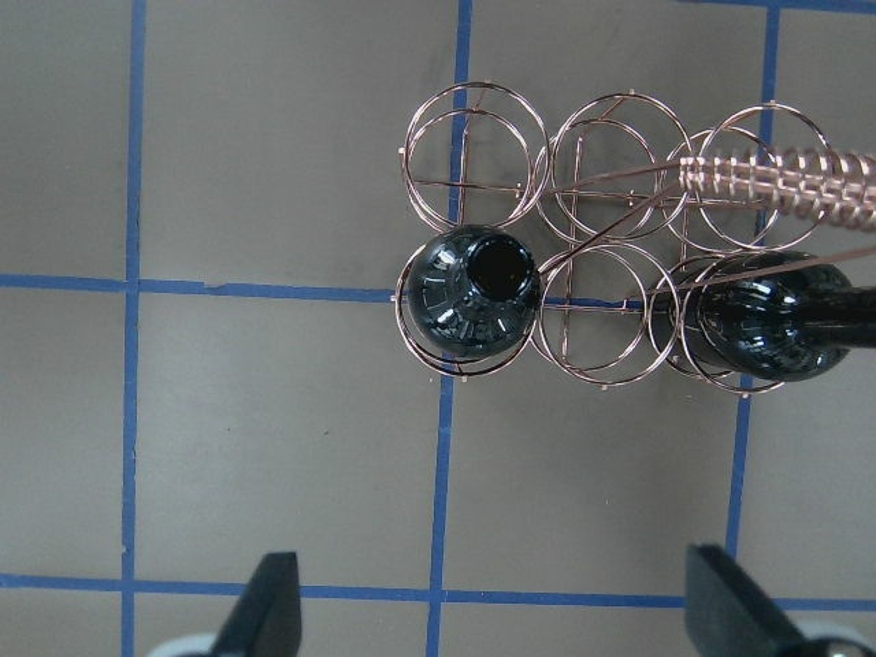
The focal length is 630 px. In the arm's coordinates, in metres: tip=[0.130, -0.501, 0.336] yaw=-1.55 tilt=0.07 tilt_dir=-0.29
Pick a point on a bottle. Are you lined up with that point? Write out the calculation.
Bottle: at (472, 279)
Where the gripper would land: (449, 392)
Error right in the image ≈ 0.002 m
Error up in the image ≈ 0.075 m
Image right, in the arm's axes = (cos(yaw), sin(yaw)) = (cos(-1.55), sin(-1.55)) = (0.021, -1.000)
Image up, in the arm's axes = (-sin(yaw), cos(yaw)) = (1.000, 0.021)
Move = error right * image right + error up * image up = 0.002 * (0.021, -1.000) + 0.075 * (1.000, 0.021) = (0.075, 0.000) m
New position = tip + move = (0.130, -0.501) + (0.075, 0.000) = (0.205, -0.501) m
Distance to move = sqrt(0.075^2 + 0.000^2) = 0.075 m
Lined up (within 0.02 m)? 0.075 >= 0.02, so no
